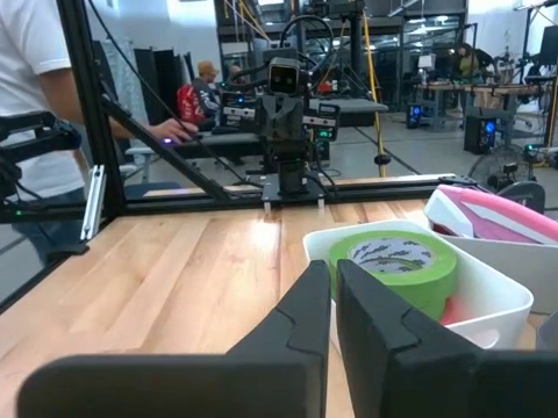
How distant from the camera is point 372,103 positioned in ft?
4.33

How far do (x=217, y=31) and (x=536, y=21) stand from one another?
3.38 m

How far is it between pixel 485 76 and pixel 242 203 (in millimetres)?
4449

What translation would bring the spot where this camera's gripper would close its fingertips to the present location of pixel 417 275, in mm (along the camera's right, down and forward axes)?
(104, 38, 209)

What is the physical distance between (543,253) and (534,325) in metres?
0.07

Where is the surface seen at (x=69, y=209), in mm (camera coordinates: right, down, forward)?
(-429, 1, 790)

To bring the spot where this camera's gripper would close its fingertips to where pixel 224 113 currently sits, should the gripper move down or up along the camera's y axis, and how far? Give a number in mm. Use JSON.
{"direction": "up", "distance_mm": 167}

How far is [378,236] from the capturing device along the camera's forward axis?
0.40m

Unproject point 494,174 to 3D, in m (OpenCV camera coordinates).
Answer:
(1.534, -0.243, 2.588)

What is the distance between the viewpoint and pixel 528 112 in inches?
155.42

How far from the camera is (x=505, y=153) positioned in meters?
2.62

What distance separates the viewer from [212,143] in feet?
4.17

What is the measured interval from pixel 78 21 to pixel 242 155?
2.261 feet

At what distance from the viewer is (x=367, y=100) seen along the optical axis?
1.43 metres

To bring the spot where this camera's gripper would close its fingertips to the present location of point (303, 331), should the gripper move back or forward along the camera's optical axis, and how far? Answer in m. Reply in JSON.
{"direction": "back", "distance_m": 0.044}

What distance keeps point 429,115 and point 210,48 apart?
2848 mm

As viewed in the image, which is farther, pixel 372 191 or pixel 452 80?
pixel 452 80

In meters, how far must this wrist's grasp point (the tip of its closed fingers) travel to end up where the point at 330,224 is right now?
0.55

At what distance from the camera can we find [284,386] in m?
0.04

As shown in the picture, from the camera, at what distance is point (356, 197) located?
76.5 cm

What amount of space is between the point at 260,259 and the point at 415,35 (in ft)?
15.53

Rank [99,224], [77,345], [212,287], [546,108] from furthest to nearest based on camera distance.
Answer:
[546,108], [99,224], [212,287], [77,345]

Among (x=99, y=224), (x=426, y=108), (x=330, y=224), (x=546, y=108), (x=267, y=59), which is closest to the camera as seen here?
(x=267, y=59)

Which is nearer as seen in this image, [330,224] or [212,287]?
[212,287]

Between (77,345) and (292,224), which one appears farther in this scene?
(292,224)

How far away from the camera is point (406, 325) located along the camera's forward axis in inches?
2.57

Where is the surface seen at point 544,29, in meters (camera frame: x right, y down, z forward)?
(2.541, -1.717, 3.445)
